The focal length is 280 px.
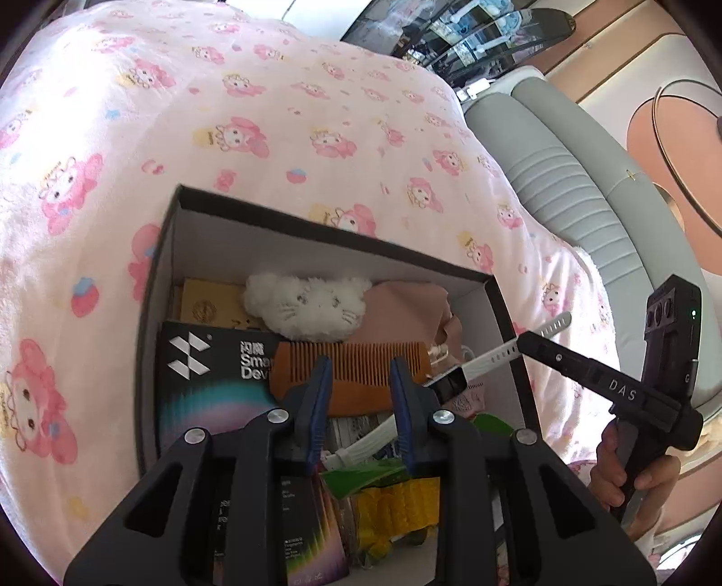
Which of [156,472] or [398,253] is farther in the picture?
[398,253]

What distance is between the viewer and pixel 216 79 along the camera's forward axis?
0.978 ft

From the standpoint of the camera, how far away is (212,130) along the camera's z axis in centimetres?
25.7

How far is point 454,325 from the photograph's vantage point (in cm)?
23.8

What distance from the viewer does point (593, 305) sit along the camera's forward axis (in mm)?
433

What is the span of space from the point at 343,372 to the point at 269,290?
0.073 m

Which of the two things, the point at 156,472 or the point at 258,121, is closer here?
the point at 156,472

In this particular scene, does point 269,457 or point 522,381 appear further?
point 522,381

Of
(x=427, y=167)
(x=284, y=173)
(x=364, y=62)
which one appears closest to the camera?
(x=284, y=173)

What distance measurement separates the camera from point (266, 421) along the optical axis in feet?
0.245

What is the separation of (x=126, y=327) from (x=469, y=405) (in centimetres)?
27.5

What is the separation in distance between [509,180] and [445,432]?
1.014 meters

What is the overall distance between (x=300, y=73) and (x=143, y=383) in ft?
2.111

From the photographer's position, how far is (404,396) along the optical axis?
9.1cm

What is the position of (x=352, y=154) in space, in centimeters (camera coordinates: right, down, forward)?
(-1.0, -21.6, 39.3)

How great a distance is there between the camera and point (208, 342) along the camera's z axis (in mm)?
146

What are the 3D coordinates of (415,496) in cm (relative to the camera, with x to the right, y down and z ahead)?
(3.5, 12.4, 13.4)

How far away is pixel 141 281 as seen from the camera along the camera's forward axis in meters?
0.161

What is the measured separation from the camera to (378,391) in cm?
18.0

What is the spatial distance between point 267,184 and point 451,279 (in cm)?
21.4

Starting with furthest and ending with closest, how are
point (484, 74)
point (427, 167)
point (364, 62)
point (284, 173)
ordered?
point (484, 74) > point (364, 62) > point (427, 167) > point (284, 173)

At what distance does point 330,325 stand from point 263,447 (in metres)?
0.118

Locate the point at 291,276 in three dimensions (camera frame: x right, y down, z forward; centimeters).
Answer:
(-4.7, -1.2, 18.8)
